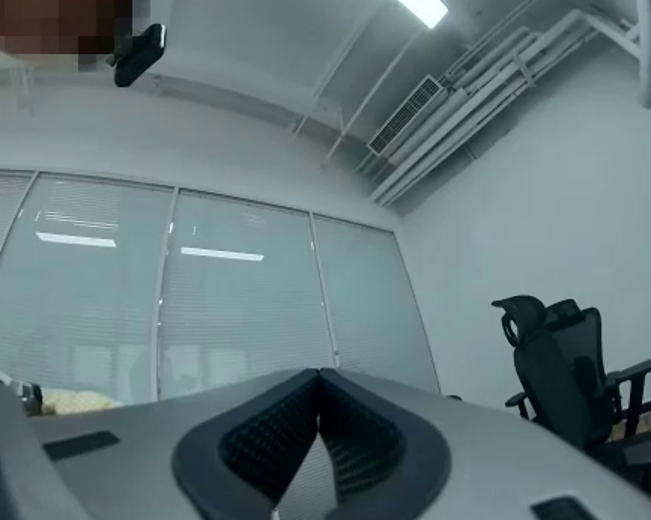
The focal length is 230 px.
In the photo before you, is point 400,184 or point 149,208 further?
point 400,184

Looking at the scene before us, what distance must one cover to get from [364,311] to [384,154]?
163.3 cm

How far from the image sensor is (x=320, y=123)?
2484 millimetres

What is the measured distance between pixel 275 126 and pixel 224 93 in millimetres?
681

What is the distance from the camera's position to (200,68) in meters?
1.52

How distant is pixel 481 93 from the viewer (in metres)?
1.48

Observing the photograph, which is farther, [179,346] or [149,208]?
[149,208]

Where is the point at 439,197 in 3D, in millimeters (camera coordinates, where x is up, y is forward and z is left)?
(727, 2419, -1324)

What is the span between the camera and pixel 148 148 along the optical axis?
1467mm

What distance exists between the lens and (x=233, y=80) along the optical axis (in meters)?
1.68

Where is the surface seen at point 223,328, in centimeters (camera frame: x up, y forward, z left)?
(-40.1, 123.1, 59.9)

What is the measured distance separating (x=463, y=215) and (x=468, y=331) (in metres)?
1.17

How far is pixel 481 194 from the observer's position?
1977 mm

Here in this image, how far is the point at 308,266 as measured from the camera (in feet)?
5.76

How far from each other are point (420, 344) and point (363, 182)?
2.01 meters

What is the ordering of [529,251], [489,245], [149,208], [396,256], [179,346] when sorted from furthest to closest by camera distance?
1. [396,256]
2. [489,245]
3. [529,251]
4. [149,208]
5. [179,346]

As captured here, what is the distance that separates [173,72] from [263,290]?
6.916ft

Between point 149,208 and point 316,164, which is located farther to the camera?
point 316,164

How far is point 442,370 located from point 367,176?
247.3 cm

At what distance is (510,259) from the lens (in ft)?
5.50

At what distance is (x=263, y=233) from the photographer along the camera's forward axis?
168.7 centimetres

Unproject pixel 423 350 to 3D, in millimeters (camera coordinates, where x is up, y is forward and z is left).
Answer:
(-864, 1967, -929)

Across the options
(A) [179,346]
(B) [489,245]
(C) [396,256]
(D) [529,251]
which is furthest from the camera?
(C) [396,256]
